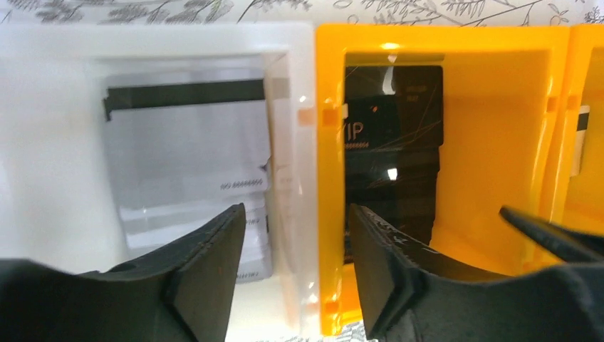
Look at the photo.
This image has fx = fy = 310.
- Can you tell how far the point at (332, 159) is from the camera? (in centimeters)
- 13 centimeters.
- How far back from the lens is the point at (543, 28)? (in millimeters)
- The point at (543, 28) sits about 132 millimeters away.
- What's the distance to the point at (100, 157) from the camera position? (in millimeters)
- 179 millimeters.
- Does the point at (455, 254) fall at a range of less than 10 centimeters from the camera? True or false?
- False
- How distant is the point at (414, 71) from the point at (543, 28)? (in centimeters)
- The distance is about 7 centimeters.
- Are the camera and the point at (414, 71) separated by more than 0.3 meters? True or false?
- False
